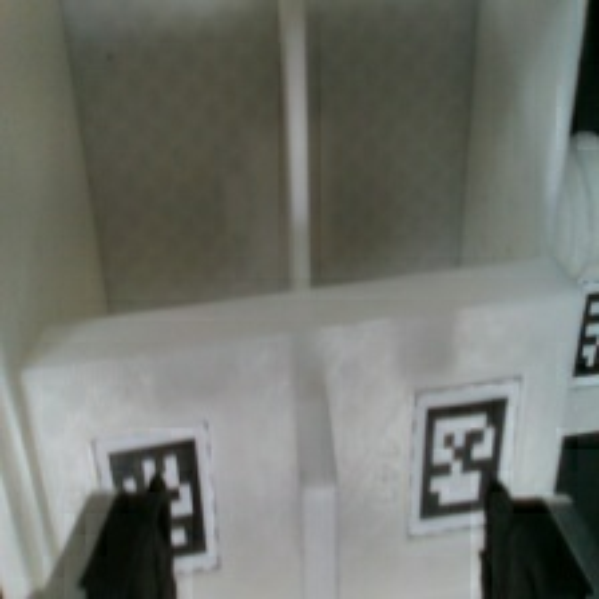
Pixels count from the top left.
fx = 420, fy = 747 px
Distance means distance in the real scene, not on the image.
**Question:** Measure the straight-line distance from the spot at (298, 113) to the spot at (458, 365).
**Answer:** About 5.8 cm.

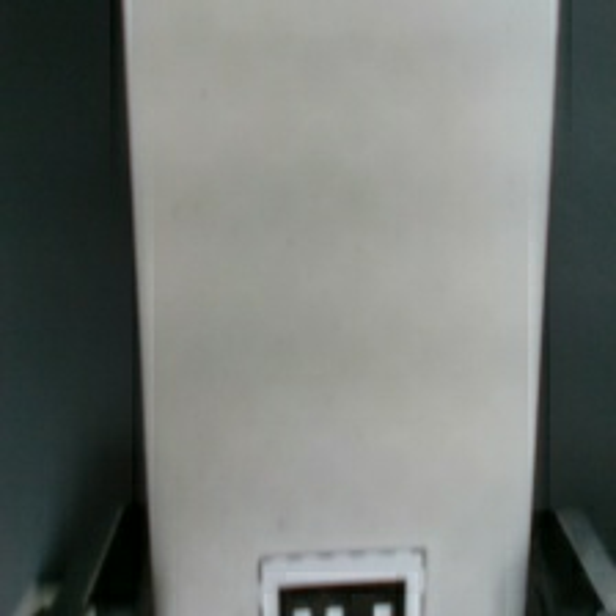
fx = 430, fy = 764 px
**Question:** Measure the straight-line distance from the spot at (12, 479) to the spot at (119, 53).
**Answer:** About 7.4 cm.

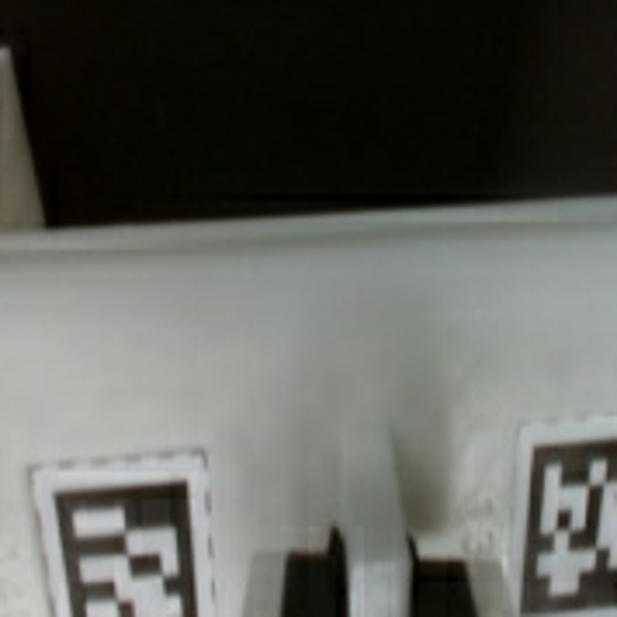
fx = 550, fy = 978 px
**Question:** Measure the straight-line distance from the spot at (43, 580) to the spot at (514, 81).
**Answer:** About 10.8 cm.

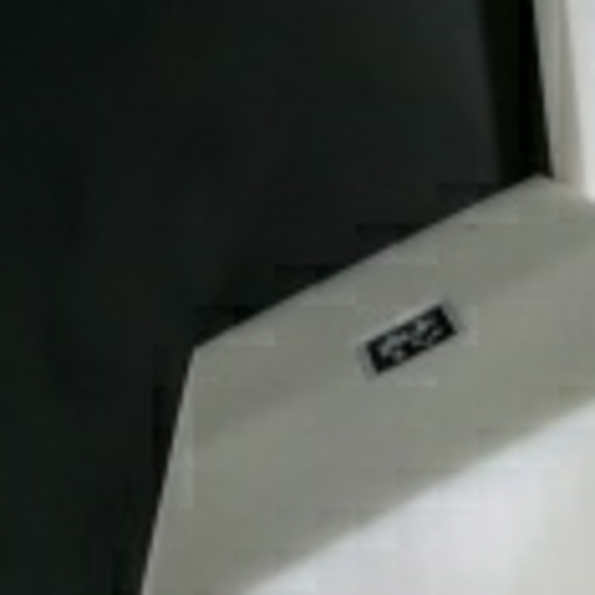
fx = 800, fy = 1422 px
**Question:** Measure the straight-line distance from the spot at (561, 251) to the spot at (53, 129).
**Answer:** About 15.5 cm.

